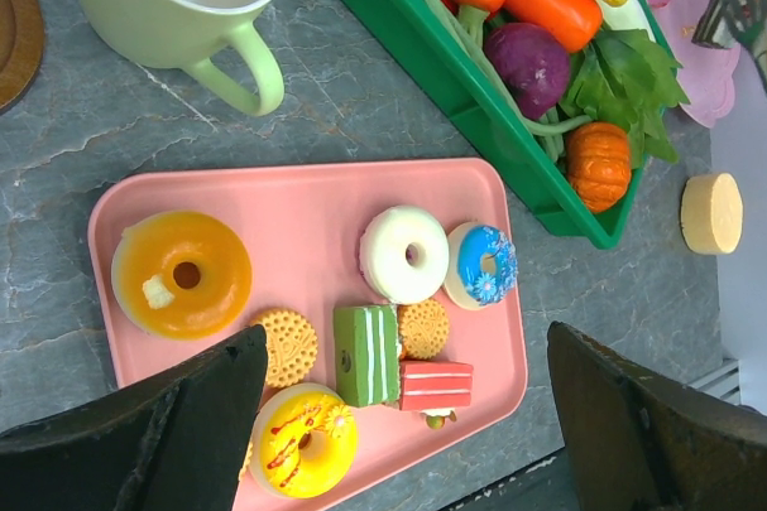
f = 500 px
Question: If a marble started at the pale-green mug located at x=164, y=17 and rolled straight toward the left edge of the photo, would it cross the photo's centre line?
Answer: No.

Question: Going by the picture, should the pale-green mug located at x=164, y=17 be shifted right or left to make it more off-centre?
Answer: Left.

